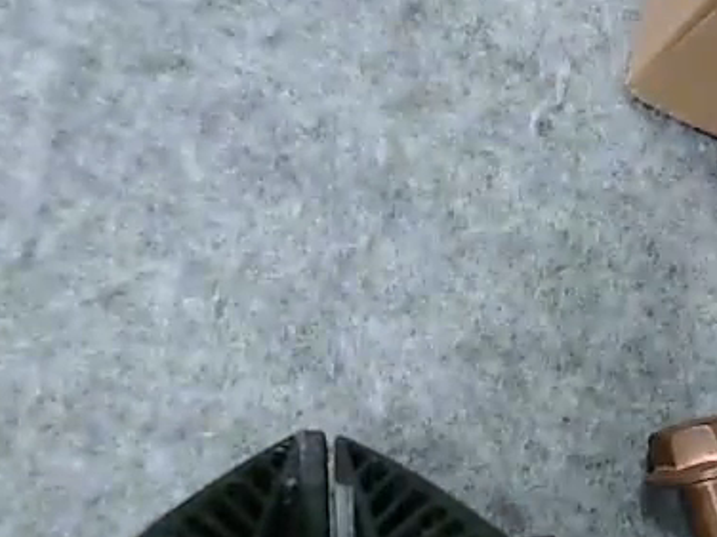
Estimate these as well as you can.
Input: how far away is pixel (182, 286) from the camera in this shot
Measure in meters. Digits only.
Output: 0.141
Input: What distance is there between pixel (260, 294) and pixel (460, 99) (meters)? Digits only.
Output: 0.054
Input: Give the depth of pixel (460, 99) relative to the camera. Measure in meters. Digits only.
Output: 0.164
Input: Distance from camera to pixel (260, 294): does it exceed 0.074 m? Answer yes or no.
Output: Yes
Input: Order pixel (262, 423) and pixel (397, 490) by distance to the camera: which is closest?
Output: pixel (397, 490)
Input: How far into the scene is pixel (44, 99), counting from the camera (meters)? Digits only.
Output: 0.147
